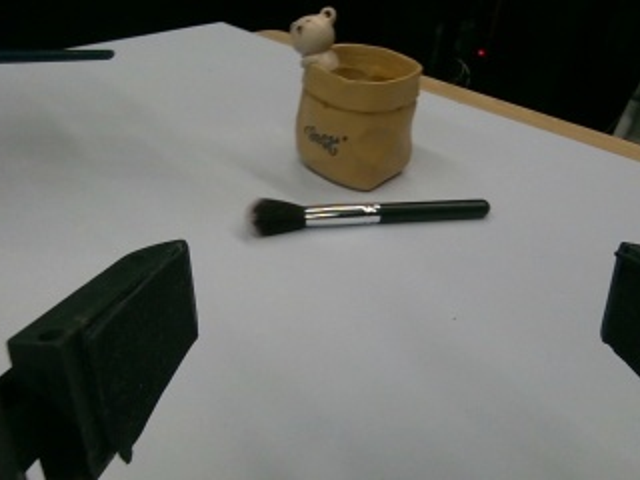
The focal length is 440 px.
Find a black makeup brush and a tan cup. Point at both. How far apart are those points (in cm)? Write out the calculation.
Black makeup brush: at (279, 217), depth ≈ 25.2 cm
Tan cup: at (359, 99), depth ≈ 25.9 cm
Offset across the image ≈ 8.5 cm
Depth offset = 25.9 − 25.2 = 0.7 cm
Distance = √(offset across the image² + depth offset²) = √(8.5² + 0.7²) = 8.5 cm
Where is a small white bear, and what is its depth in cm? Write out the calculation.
Pixel: (311, 29)
Edge pixels: (293, 39), (333, 37)
Apparent size = √((333 − 293)² + (39 − 37)²) = 40 px
Real size ≈ 2.4 cm
Distance from the camera = focal length × real size ÷ apparent size = 440 × 2.4 ÷ 40 = 26.4 cm
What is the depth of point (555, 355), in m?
0.202
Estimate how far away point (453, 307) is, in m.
0.222
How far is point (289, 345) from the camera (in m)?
0.198
